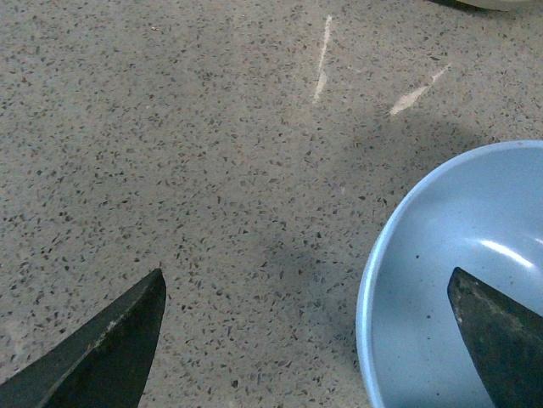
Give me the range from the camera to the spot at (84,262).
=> 6.0 inches
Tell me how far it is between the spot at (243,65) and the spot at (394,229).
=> 5.1 inches
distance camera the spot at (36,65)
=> 7.1 inches
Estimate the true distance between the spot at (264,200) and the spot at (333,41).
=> 4.2 inches
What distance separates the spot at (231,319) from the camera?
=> 5.8 inches
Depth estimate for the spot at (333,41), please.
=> 7.7 inches
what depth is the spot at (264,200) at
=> 6.5 inches
